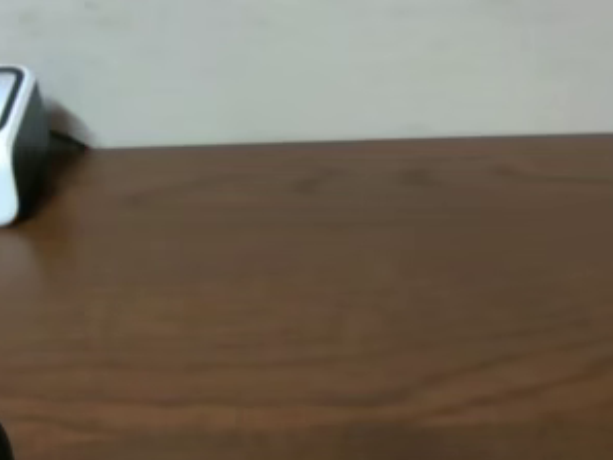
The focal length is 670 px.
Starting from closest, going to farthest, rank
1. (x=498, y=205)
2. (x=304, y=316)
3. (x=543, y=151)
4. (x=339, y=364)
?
(x=339, y=364)
(x=304, y=316)
(x=498, y=205)
(x=543, y=151)

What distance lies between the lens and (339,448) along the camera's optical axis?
306mm

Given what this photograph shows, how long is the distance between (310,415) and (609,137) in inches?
16.91

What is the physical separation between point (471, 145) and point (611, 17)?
0.535 feet

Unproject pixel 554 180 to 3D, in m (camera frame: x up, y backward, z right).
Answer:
(0.040, -0.531, 0.201)

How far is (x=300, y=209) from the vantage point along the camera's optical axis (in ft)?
1.653

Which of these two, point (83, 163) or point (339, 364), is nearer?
point (339, 364)

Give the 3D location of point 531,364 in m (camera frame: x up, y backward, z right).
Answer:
(-0.071, -0.348, 0.120)

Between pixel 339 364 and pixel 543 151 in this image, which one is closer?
pixel 339 364

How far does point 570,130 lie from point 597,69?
0.199 feet

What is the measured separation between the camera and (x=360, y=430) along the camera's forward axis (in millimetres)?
316

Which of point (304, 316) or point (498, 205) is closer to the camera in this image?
point (304, 316)

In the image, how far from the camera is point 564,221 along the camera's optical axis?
475mm

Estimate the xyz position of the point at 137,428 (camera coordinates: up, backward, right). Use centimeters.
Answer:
(-9.4, -32.3, -8.0)

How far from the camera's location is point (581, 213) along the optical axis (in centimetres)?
48.3

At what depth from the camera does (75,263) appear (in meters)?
0.450

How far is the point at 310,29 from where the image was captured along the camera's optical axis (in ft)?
1.876

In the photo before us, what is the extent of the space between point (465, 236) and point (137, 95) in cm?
31.8

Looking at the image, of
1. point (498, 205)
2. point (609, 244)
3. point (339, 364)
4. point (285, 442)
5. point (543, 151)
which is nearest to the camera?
point (285, 442)

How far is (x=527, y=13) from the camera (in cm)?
56.7

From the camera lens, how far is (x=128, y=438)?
1.043 ft

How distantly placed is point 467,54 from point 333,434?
0.390 m

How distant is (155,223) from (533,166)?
1.019ft
